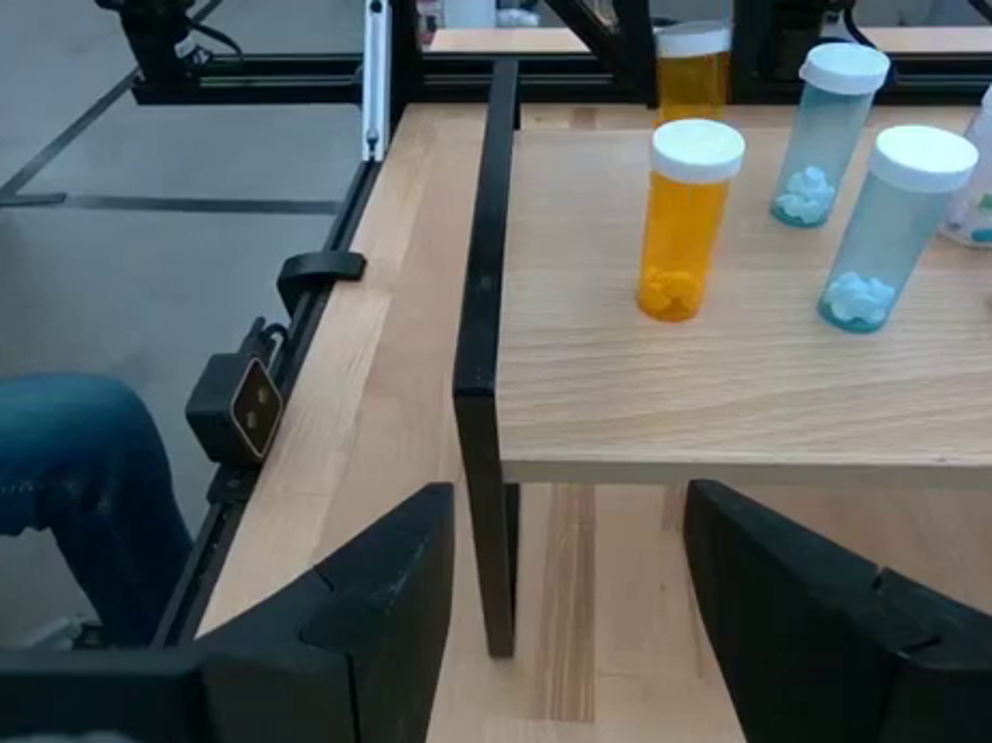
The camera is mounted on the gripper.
Operator: my fingertips and the small orange bottle near (697, 146), less than 20 centimeters apart? Answer in JSON.
Robot: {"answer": true}
